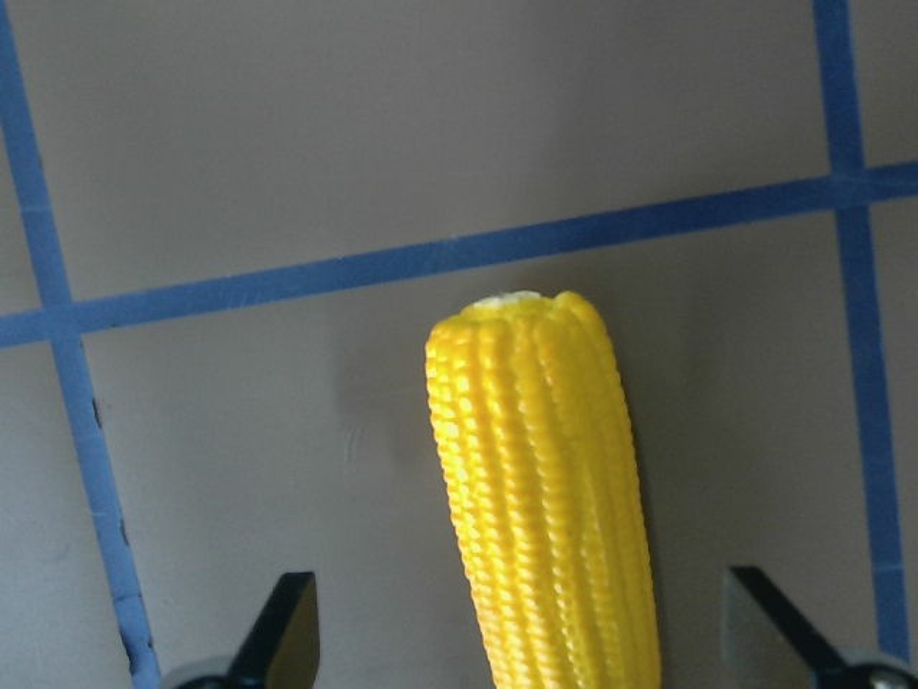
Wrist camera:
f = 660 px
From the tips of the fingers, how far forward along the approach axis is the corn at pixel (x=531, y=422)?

0.9 centimetres

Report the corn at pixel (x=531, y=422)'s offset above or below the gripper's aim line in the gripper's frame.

up by 3.8 centimetres

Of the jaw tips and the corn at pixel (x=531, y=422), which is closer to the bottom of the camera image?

the jaw tips

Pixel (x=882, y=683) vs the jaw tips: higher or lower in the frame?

lower

